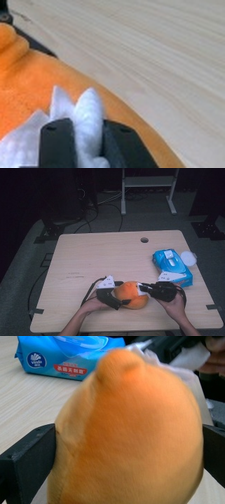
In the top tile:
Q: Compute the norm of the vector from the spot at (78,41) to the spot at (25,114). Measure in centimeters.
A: 23.9 cm.
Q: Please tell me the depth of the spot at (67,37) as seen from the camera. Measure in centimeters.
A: 35.7 cm.
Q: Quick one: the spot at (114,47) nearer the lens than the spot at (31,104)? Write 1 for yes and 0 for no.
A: 0
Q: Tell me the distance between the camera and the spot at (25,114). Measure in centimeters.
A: 11.9 cm.
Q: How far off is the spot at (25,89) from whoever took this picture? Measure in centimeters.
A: 12.6 cm.
